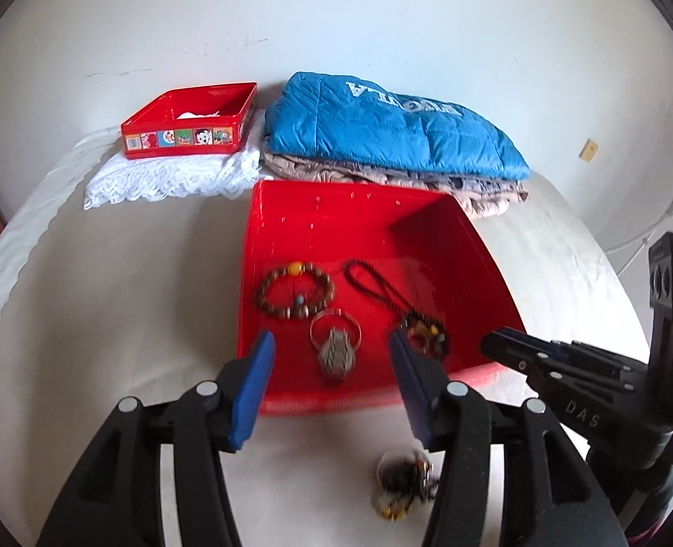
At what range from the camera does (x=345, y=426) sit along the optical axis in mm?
208

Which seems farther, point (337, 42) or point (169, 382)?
point (337, 42)

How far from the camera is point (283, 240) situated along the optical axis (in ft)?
1.072

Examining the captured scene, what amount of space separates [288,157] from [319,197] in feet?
0.428

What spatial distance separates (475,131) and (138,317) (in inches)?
22.12

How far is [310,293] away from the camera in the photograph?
11.16 inches

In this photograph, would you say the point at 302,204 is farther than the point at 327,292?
Yes

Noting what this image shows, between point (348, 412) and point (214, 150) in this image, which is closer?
point (348, 412)

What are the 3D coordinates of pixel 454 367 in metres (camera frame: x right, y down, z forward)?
(0.120, 0.096, 0.256)

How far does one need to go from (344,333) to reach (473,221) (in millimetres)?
311

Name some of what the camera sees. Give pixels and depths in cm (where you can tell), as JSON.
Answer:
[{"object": "brown bead bracelet", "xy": [295, 291]}, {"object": "bed", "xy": [118, 288], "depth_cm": 24.2}, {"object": "folded blue jacket", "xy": [390, 125], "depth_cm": 37.6}, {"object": "small red tin", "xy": [190, 123], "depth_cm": 34.8}, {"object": "red bin", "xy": [367, 216], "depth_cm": 35.2}]

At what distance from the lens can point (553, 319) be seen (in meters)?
0.316

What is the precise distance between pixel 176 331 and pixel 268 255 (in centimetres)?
13.1

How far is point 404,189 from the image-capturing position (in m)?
0.324

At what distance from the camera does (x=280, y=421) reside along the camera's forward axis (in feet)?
0.662

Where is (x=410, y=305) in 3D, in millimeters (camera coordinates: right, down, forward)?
(81, 35, 296)

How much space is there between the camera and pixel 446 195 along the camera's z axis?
0.333 metres

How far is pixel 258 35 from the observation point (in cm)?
41.4
